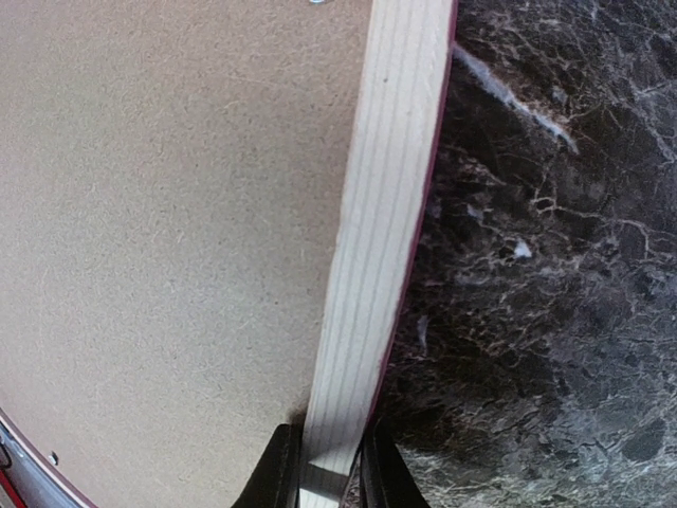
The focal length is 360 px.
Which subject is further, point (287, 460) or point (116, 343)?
point (116, 343)

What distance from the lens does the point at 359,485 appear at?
0.350ft

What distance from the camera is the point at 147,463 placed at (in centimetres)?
13.7

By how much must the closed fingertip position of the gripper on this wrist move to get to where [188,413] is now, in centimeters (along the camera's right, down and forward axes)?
(-5.1, 0.5, 2.2)

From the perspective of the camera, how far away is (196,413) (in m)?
0.114

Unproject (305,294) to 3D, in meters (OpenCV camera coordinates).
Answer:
(-0.006, 0.010, 0.090)

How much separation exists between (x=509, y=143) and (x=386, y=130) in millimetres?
28

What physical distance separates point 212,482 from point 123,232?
0.342ft

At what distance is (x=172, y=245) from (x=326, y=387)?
2.33 inches

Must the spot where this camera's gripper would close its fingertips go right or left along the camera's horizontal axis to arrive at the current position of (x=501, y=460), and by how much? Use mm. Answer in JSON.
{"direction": "right", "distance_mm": 51}

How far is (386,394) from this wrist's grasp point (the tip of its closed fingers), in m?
0.020

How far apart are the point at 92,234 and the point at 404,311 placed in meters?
0.107

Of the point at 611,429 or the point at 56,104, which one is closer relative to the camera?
the point at 611,429

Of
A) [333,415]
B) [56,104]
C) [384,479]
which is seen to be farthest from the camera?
[56,104]

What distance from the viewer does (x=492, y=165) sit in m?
0.072

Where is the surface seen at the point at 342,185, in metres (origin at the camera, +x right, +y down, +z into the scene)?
(0.003, -0.016, 0.081)

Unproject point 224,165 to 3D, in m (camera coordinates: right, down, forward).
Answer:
(-0.027, -0.023, 0.089)

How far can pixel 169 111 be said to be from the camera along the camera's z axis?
91 millimetres

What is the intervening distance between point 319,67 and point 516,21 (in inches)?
1.85

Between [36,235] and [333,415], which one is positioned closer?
[333,415]

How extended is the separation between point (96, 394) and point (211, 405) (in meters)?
0.074

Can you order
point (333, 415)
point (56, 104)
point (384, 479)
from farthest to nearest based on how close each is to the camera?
point (56, 104), point (333, 415), point (384, 479)

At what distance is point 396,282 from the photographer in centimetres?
7.6

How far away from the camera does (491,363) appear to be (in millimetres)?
83

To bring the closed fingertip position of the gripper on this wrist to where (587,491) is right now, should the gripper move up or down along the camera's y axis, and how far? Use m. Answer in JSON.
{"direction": "down", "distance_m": 0.026}

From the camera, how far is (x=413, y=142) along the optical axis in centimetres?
6.9

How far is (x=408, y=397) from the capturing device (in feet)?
0.304
